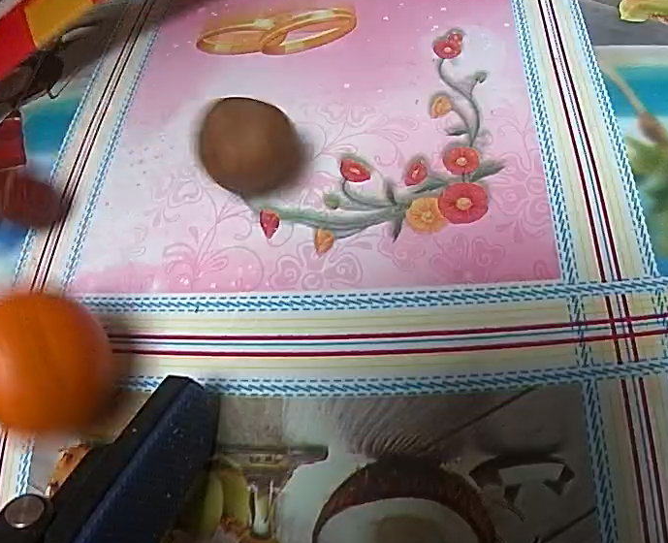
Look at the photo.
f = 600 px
The brown round fruit at (251, 145) lies at roughly 0.144 m from the camera.
The distance of pixel (361, 90) from the brown round fruit at (251, 145) is about 0.040 m.
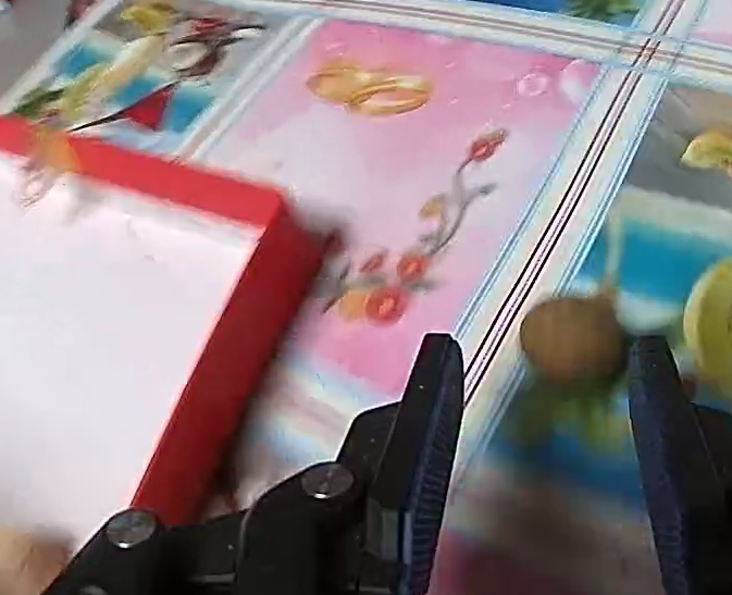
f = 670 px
The small brown fruit at (572, 337) lies at roughly 0.138 m from the camera.
The distance of the small brown fruit at (572, 337) from pixel (284, 413) is about 0.078 m.
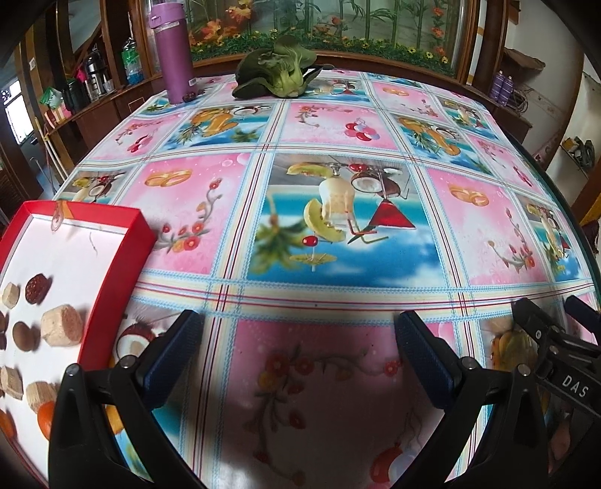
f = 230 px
The green leafy vegetable at (278, 73) lies at roughly 0.259 m from the camera.
The distance of pixel (153, 167) from pixel (332, 329) is about 0.228 m.
